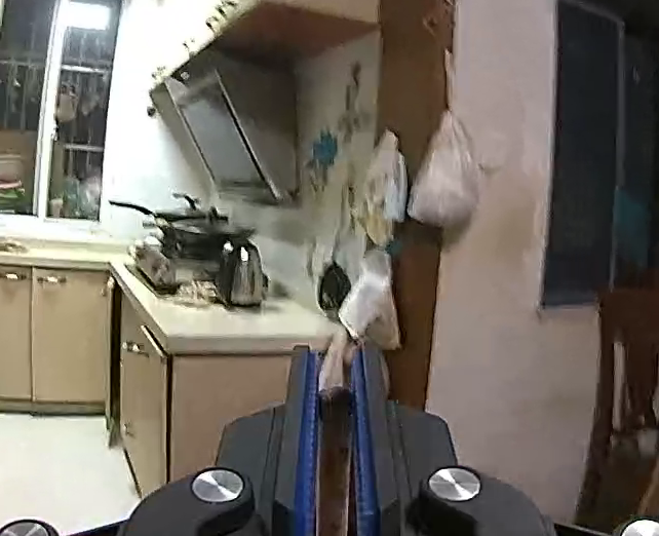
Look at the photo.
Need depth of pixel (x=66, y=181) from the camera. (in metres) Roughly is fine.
about 3.25 m
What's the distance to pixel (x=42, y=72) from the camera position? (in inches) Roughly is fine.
about 122 in
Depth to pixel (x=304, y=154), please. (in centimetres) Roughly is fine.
about 224 cm
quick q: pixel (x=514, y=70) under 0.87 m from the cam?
no
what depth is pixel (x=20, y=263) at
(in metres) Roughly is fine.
about 2.73 m
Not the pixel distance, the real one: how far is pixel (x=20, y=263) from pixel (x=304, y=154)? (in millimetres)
about 1503 mm
